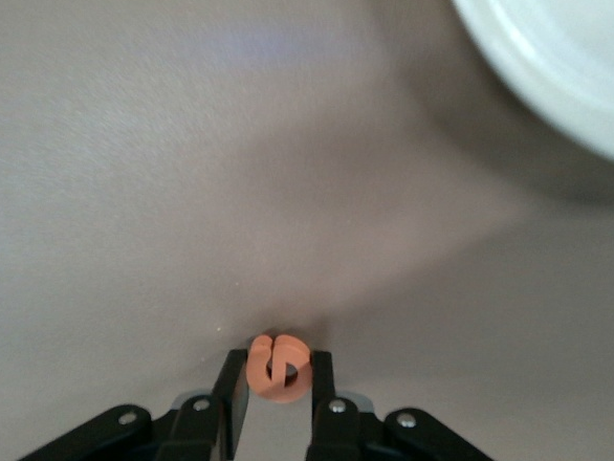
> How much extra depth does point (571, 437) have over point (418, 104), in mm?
32 millimetres
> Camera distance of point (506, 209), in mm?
145 millimetres
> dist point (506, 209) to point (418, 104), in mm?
50 millimetres
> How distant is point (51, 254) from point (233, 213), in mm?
74 millimetres
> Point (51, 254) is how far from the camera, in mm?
157 millimetres
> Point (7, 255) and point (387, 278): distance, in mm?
148 millimetres
